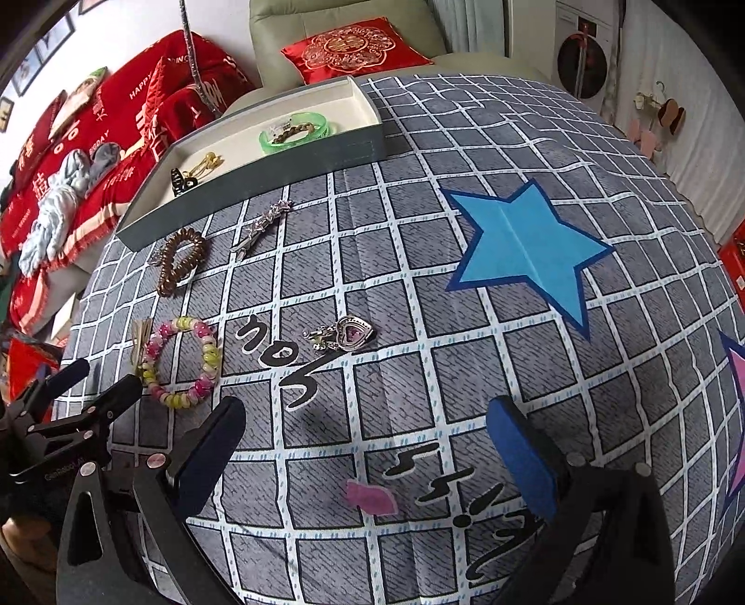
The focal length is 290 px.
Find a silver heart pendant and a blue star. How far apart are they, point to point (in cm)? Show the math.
Silver heart pendant: pixel (355, 332), depth: about 14.8 cm
Blue star: pixel (521, 240), depth: about 15.9 cm
Gap across the image: about 12.0 cm
Depth gap = 15.9 - 14.8 = 1.1 cm
Straight-line distance = sqrt(gap across the image^2 + depth gap^2) = sqrt(12.0^2 + 1.1^2) = 12.1 cm
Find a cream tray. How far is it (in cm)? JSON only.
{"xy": [355, 141], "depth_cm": 19.8}
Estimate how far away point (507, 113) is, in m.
0.25
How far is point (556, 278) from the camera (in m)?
0.14
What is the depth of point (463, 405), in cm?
12.2
